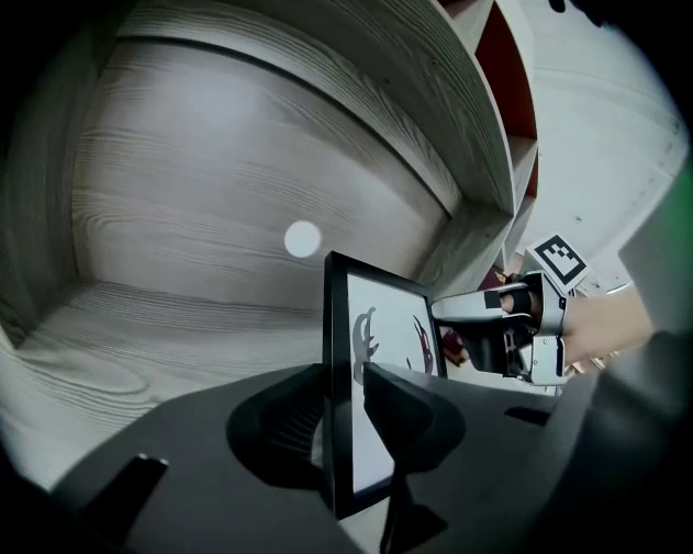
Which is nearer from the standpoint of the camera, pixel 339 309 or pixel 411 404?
pixel 411 404

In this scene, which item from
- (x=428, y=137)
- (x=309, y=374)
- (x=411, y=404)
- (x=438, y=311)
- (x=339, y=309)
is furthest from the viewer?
(x=428, y=137)

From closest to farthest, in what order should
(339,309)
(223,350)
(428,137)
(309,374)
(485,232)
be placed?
(309,374) < (339,309) < (428,137) < (223,350) < (485,232)

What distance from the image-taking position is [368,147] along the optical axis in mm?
186

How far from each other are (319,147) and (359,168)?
6.0 centimetres

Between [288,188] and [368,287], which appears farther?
[288,188]

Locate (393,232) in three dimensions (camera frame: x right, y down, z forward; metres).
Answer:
(0.083, -0.080, 0.283)

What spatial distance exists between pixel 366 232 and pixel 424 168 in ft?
0.477

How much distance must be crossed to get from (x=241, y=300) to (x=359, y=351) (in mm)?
181

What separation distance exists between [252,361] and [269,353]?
0.036 metres

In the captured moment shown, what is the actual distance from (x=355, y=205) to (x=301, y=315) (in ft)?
0.633

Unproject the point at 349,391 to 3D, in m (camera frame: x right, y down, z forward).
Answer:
(0.002, 0.079, 0.101)

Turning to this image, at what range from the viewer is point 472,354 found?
0.158 m

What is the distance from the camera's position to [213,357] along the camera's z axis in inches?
8.50

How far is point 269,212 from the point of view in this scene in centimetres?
17.4

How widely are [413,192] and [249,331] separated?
1.171ft

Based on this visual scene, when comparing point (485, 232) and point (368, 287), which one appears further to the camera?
point (485, 232)

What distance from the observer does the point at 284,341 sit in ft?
0.912

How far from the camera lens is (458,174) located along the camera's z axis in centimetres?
24.3

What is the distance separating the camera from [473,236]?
29.7 cm

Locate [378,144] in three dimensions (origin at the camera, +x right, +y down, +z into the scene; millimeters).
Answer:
(43, -181, 189)

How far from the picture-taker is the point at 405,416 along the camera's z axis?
6.1 centimetres

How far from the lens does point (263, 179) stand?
15.2cm
